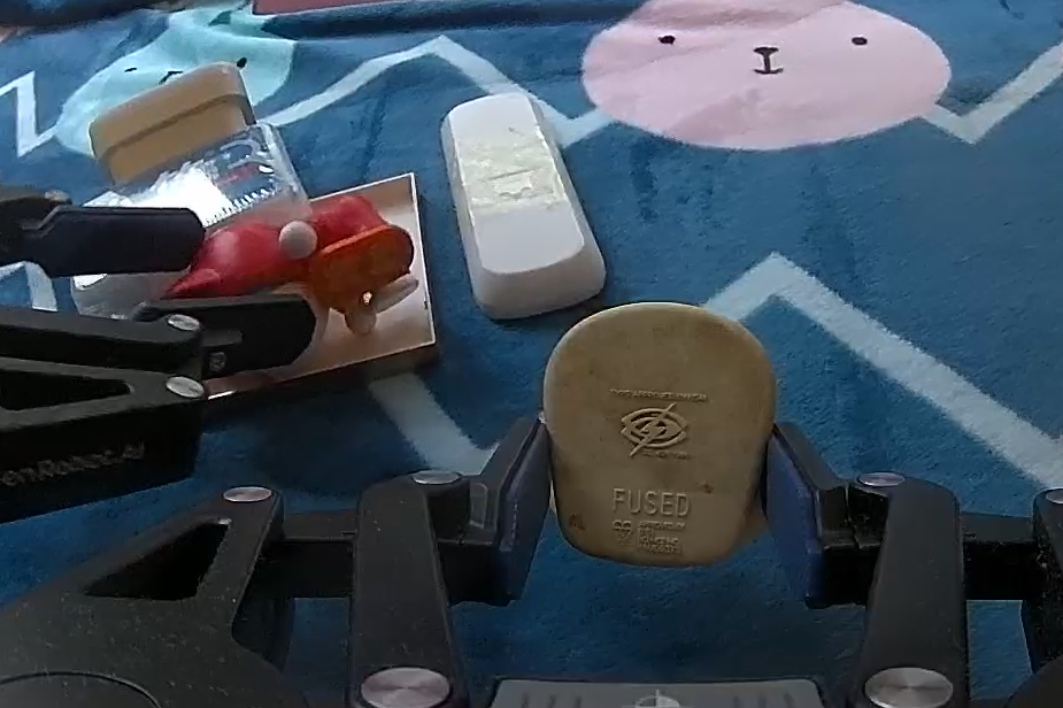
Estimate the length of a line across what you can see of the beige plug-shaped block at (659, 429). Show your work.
Physical span: about 4.3 cm
Edge pixels: (659, 304), (659, 564)
Span in pixels = 564 - 304 = 260 px
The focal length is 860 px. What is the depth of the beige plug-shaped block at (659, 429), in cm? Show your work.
Depth = focal length * physical span / span in pixels = 860 * 4.3 / 260 = 14.2 cm
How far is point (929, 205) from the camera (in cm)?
27.9
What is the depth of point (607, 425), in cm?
13.8
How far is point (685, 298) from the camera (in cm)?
25.5
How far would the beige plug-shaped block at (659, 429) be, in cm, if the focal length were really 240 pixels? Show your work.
Depth = focal length * physical span / span in pixels = 240 * 4.3 / 260 = 4.0 cm
